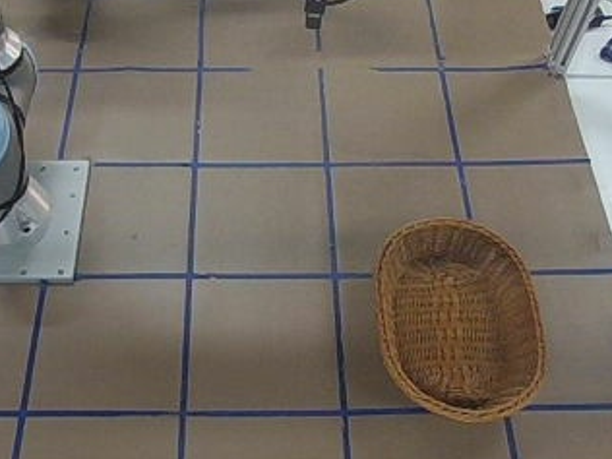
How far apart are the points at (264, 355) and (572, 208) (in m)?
0.612
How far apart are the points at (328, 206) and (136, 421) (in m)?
0.505
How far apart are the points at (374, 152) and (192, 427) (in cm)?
61.7
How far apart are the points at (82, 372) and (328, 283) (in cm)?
41.9
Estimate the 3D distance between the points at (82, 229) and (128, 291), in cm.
15.0
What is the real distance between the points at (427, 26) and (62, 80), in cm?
75.8
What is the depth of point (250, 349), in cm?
111.7
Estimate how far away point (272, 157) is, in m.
1.308
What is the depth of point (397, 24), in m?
1.486
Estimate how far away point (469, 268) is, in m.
1.163
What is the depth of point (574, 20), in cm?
129.9
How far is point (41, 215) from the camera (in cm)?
119.7
